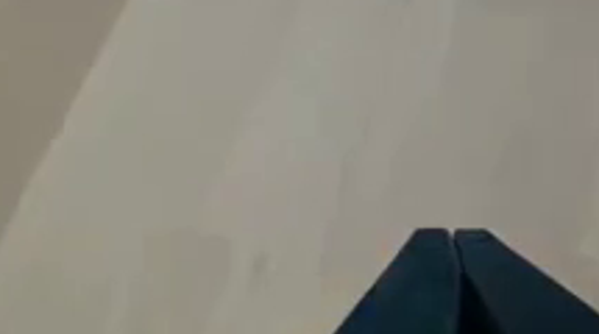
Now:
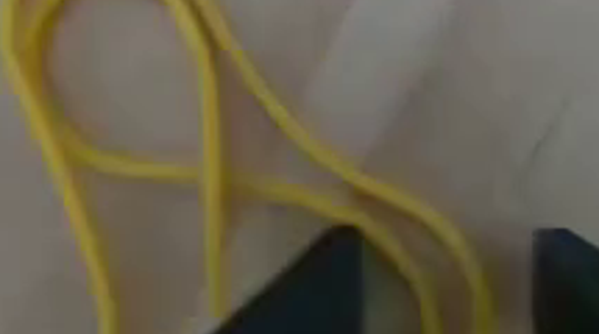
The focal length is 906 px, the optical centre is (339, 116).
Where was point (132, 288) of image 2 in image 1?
out of view
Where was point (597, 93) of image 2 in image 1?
out of view
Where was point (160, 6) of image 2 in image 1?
out of view
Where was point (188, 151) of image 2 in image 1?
out of view
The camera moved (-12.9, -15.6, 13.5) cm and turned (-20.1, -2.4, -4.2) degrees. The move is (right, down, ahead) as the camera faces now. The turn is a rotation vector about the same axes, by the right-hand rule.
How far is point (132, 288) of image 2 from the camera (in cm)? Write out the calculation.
In image 1: out of view, so can't triangulate
Depth by eye ≈ 11.0 cm
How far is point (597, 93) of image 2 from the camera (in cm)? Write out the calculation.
In image 1: out of view, so can't triangulate
Depth by eye ≈ 10.6 cm
